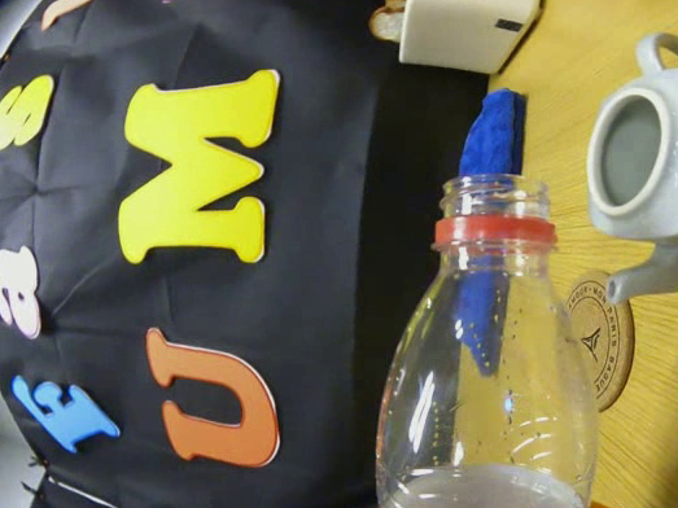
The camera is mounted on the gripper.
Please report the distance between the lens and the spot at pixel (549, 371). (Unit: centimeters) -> It's roughly 7.5 centimeters from the lens.
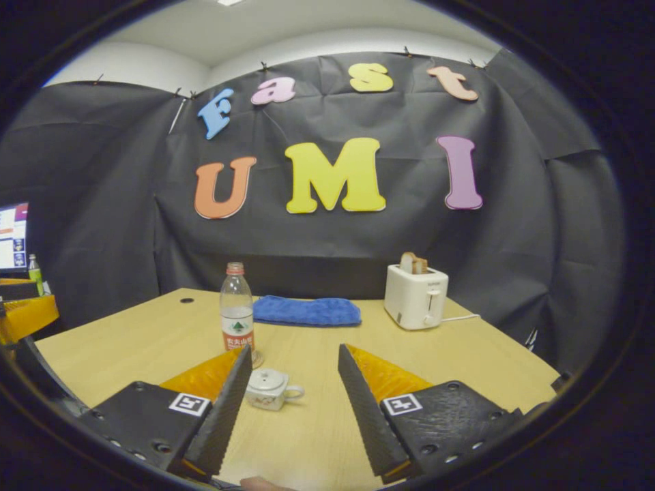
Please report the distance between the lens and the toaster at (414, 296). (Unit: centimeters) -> It's roughly 50.5 centimeters from the lens.
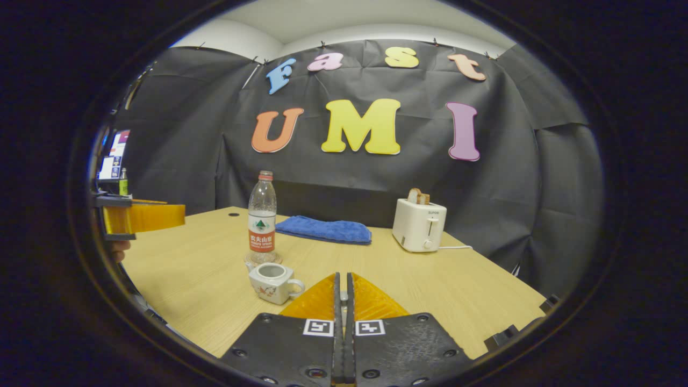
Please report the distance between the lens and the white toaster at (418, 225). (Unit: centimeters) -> It's roughly 46.7 centimeters from the lens.
